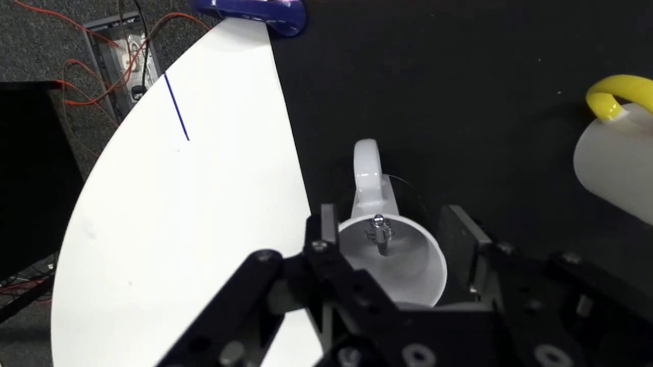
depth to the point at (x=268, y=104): 332mm
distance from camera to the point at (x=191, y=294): 416mm
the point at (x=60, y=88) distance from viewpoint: 1128mm
